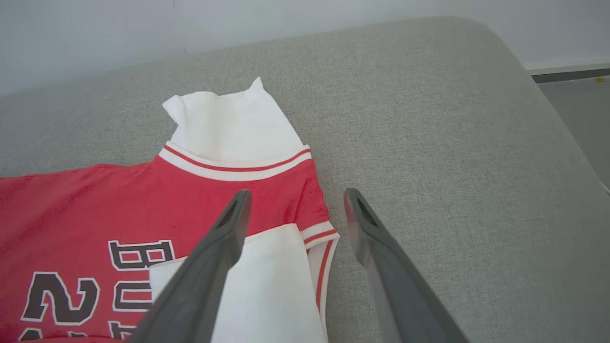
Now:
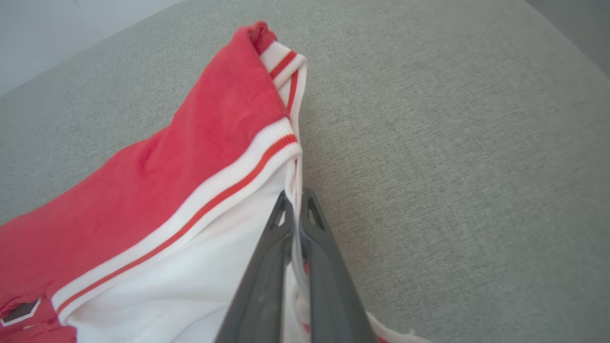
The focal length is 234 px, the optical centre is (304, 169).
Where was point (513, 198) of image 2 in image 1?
[523, 281]
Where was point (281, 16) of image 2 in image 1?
[369, 88]
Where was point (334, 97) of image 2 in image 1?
[406, 172]
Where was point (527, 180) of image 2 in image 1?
[534, 270]
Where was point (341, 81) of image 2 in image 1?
[413, 159]
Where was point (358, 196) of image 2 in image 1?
[416, 254]
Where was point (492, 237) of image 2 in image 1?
[503, 305]
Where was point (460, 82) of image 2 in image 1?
[500, 183]
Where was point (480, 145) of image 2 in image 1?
[507, 236]
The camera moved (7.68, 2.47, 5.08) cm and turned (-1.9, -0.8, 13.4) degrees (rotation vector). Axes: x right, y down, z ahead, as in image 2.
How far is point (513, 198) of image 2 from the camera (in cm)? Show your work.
Same point in image 1: (523, 281)
Lens distortion: too large to triangulate
Estimated depth ~ 13.4 cm
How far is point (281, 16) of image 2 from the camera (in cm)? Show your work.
Same point in image 1: (369, 88)
Lens distortion: small
With the camera's turn undone = (369, 88) rotated by (1.9, 0.8, -13.4) degrees = (352, 65)
Parallax in x = 352 - 281 = 71 px
Pixels from centre = 352 - 304 = 48 px
Depth = (focal length * move right - pixels from centre * move ahead) / parallax = (234 * 7.68 - 48 * 5.08) / 71 = (1797.12 - 243.84) / 71 = 1553.28 / 71 = 21.9 cm
